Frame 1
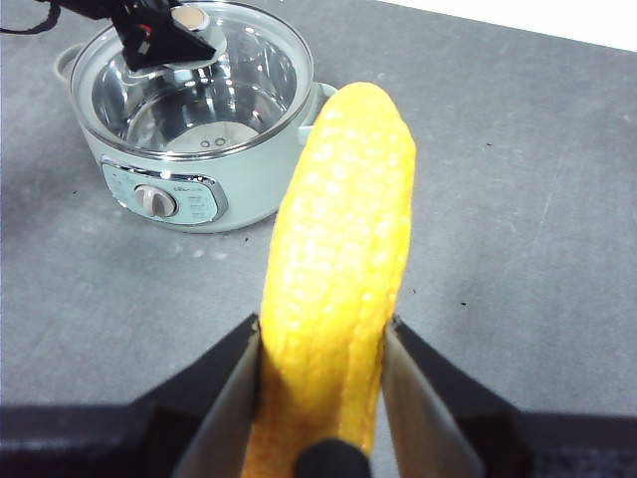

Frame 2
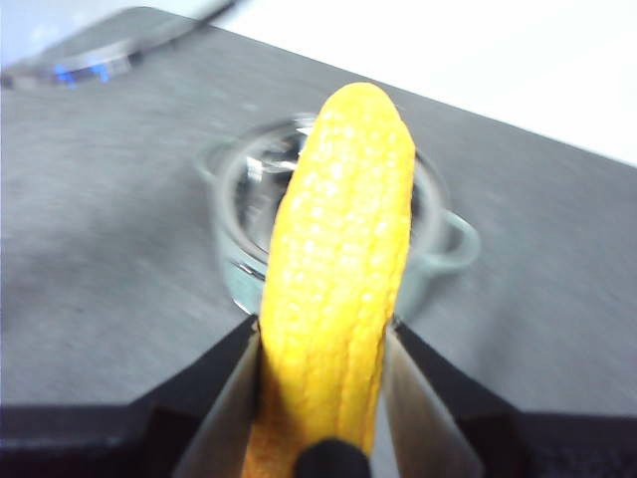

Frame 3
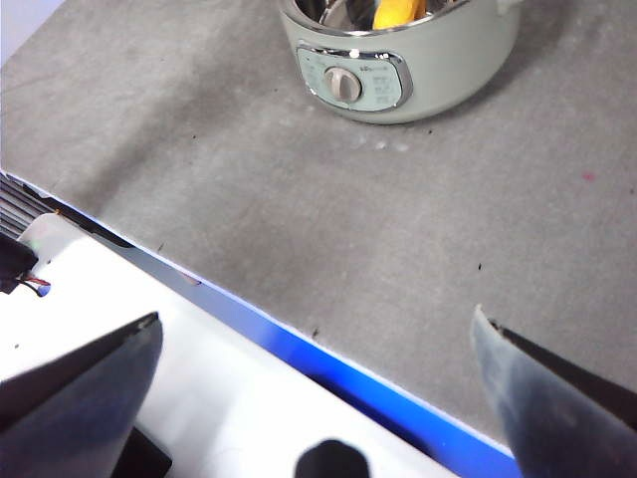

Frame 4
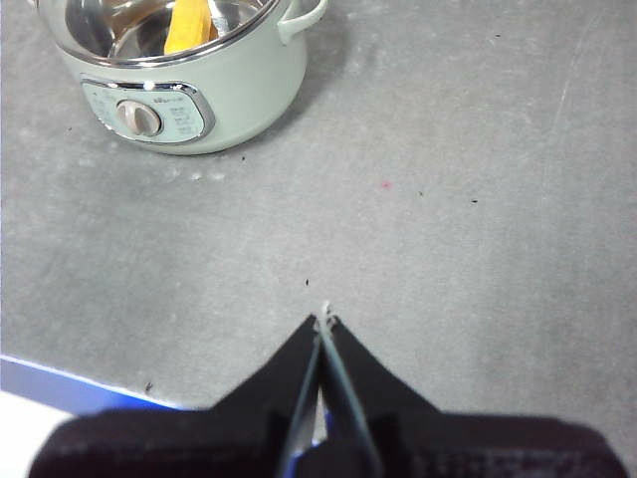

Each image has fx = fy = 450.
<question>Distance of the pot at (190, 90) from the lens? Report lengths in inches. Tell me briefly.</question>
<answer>Around 15.5 inches.</answer>
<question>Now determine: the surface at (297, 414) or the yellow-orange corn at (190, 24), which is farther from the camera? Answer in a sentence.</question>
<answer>That would be the yellow-orange corn at (190, 24).</answer>
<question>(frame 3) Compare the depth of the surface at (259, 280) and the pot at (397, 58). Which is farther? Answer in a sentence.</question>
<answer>The surface at (259, 280) is the farther one.</answer>
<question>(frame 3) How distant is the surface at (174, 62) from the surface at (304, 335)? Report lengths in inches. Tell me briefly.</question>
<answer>Around 18.3 inches, point to point.</answer>
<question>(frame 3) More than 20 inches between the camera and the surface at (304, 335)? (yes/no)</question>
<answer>no</answer>
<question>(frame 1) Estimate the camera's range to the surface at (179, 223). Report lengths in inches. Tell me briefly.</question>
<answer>Somewhere near 18.0 inches.</answer>
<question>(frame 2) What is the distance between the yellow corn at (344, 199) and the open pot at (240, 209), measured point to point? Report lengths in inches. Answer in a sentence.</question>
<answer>My estimate is 15.4 inches.</answer>
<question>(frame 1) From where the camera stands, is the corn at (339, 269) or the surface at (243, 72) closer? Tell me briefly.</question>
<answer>The corn at (339, 269), by the look of it.</answer>
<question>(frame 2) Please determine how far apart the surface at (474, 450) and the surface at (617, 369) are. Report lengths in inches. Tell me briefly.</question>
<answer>20.9 inches</answer>
